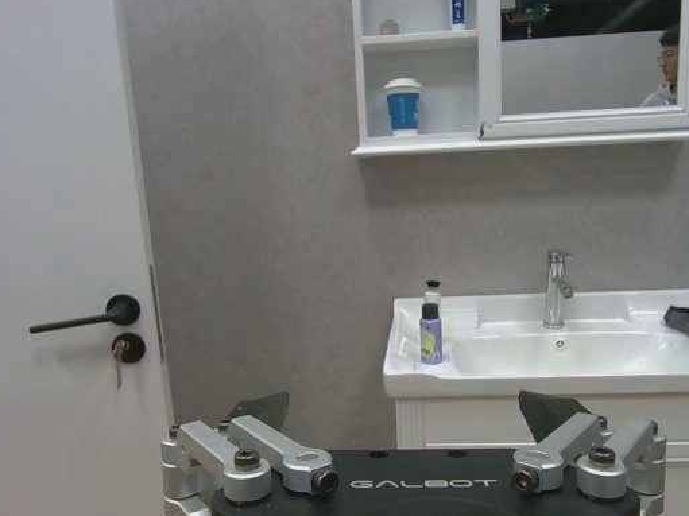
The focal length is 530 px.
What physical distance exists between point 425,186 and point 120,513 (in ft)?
3.16

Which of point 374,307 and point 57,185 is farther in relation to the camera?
point 374,307

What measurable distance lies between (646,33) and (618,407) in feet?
2.71

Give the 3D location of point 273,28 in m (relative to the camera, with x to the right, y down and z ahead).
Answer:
(-0.174, -0.563, 1.338)

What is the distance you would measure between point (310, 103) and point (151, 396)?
80.3 cm

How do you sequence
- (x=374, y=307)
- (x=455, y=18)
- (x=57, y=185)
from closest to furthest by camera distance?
(x=57, y=185)
(x=455, y=18)
(x=374, y=307)

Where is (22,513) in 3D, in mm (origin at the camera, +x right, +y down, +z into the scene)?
(-571, 455, 951)

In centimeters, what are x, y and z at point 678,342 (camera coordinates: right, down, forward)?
(75.4, 19.1, 113.5)

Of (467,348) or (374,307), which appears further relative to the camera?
(374,307)

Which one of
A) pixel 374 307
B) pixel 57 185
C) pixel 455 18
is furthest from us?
pixel 374 307

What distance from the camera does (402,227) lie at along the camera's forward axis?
4.480 ft

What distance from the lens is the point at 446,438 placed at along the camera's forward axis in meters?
0.95

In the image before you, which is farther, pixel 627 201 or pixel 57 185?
pixel 627 201

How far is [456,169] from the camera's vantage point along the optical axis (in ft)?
4.35

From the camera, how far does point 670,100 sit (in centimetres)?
115.2

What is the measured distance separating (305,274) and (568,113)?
75.0 centimetres

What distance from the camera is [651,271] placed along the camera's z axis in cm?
129.7

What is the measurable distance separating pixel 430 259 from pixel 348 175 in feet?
0.99

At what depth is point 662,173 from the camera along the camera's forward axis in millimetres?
1261

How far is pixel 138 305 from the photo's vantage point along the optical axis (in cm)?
89.0

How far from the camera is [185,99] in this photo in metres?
1.40

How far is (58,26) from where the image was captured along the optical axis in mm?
838

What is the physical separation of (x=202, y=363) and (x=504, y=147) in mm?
984
